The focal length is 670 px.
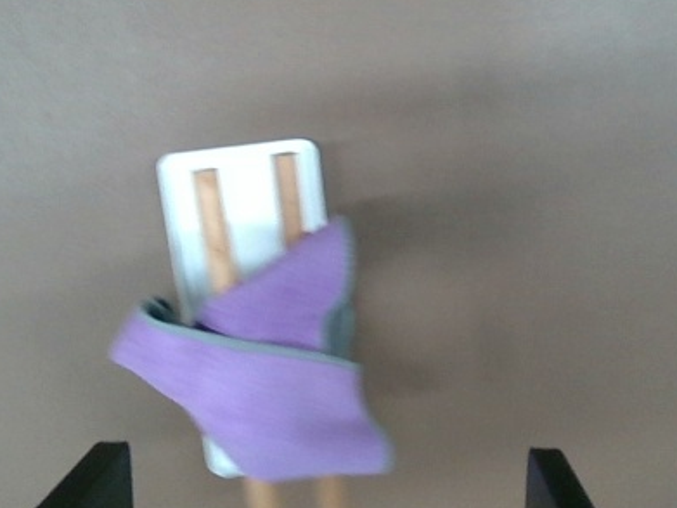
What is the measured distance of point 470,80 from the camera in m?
0.477

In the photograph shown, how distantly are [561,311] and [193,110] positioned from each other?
0.319 m

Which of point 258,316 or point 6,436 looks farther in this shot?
point 6,436

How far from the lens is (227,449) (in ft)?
1.208

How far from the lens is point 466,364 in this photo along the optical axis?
0.527 m

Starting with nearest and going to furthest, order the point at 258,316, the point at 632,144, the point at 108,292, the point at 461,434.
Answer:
the point at 258,316 < the point at 108,292 < the point at 632,144 < the point at 461,434

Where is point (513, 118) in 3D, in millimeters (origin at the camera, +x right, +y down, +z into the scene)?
(130, -100, 488)

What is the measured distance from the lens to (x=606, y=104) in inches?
19.51

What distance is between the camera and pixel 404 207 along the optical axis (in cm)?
49.1

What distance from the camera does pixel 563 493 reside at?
0.128 metres

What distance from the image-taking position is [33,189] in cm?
45.3

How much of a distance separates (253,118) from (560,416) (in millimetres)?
343

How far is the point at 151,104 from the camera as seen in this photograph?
1.480ft

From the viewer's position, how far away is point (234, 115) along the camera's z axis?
18.10 inches

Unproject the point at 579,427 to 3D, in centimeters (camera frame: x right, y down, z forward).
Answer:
(20.1, 14.5, 55.4)

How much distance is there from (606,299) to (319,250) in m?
0.286

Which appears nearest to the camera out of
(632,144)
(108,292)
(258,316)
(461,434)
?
(258,316)

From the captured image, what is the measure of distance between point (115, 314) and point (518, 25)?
1.159 feet

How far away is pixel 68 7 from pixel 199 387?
0.259 metres

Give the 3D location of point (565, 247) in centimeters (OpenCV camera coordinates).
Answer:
(17.8, -0.6, 51.6)

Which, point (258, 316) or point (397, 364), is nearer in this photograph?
point (258, 316)

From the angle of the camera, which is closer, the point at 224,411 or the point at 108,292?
the point at 224,411

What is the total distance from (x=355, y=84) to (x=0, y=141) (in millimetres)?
237
